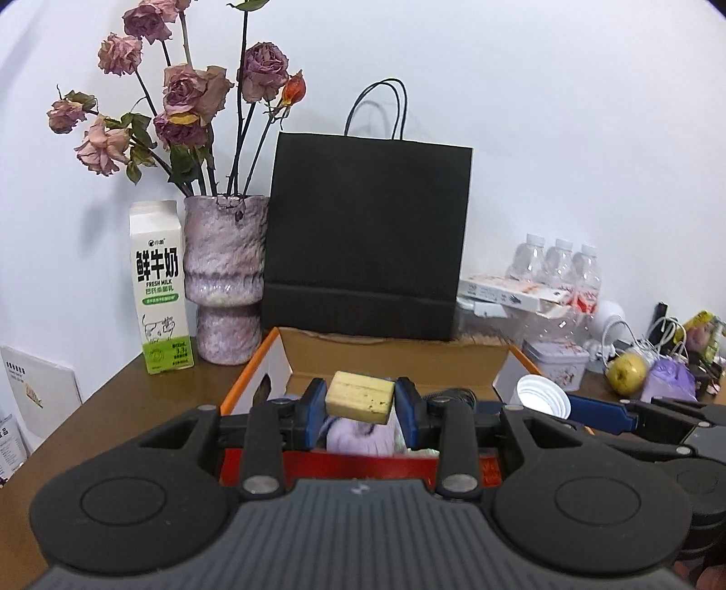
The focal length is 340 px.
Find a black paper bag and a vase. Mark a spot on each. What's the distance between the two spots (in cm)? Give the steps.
Black paper bag: pixel (366, 220), depth ≈ 41.1 cm
Vase: pixel (225, 248), depth ≈ 40.2 cm
Offset across the image ≈ 18.2 cm
Depth offset = 41.1 − 40.2 = 0.9 cm
Distance = √(offset across the image² + depth offset²) = √(18.2² + 0.9²) = 18.2 cm
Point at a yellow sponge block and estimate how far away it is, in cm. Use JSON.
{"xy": [354, 396], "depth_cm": 13.5}
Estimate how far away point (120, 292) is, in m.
0.545
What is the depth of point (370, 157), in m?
0.392
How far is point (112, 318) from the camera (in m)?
0.560
